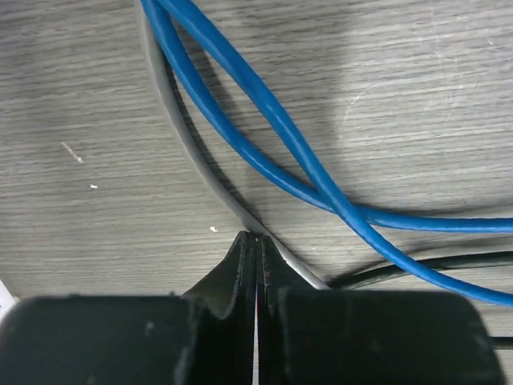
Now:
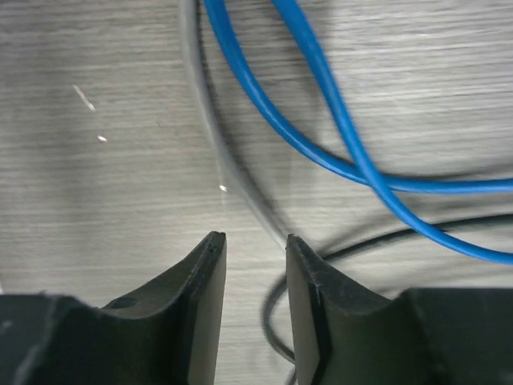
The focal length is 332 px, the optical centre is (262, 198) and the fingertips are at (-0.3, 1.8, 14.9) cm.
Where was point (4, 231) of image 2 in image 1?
[21, 264]
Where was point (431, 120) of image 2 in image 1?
[422, 162]
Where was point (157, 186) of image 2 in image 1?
[150, 227]
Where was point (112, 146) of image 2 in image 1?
[103, 192]
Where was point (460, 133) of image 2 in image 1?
[456, 174]
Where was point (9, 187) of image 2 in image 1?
[20, 228]
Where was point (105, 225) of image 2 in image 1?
[108, 260]
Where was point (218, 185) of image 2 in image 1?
[208, 226]
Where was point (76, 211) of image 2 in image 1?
[80, 248]
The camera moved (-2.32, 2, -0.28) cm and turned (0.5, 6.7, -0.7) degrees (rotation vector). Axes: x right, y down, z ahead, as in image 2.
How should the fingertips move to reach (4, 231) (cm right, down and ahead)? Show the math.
Match in image 1: (21, 264)
Lens distortion: small
With the camera's turn undone = (21, 264) rotated by (-0.5, -6.7, 0.7) degrees = (-46, 270)
Disparity in x = -46 − 4 = -50 px
Pixels from centre = -46 − 262 = -308 px
Depth = (focal length × move right − pixels from centre × move ahead) ÷ disparity = (332 × (-2.32) − (-308) × (-0.28)) ÷ (-50) = (-770.24 − 86.24) ÷ (-50) = -856.48 ÷ (-50) = 17.1 cm
Right of the camera ≈ -13.5 cm
Down from the camera ≈ 1.7 cm
Offset = (right, down, depth) − fingertips = (-13.5, 1.7, 17.1) − (-0.3, 1.8, 14.9) = (-13.2, -0.1, 2.2) cm
Between the fingers? no
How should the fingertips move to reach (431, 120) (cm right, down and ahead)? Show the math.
Match in image 1: (422, 162)
Lens distortion: small
With the camera's turn undone = (422, 162) rotated by (-0.5, -6.7, 0.7) degrees = (377, 168)
Disparity in x = 377 − 431 = -54 px
Pixels from centre = 377 − 262 = 115 px
Depth = (focal length × move right − pixels from centre × move ahead) ÷ disparity = (332 × (-2.32) − 115 × (-0.28)) ÷ (-54) = (-770.24 − (-32.2)) ÷ (-54) = -738.04 ÷ (-54) = 13.7 cm
Right of the camera ≈ 7.1 cm
Down from the camera ≈ -3.3 cm
Offset = (right, down, depth) − fingertips = (7.1, -3.3, 13.7) − (-0.3, 1.8, 14.9) = (7.4, -5.1, -1.2) cm
Between the fingers? no
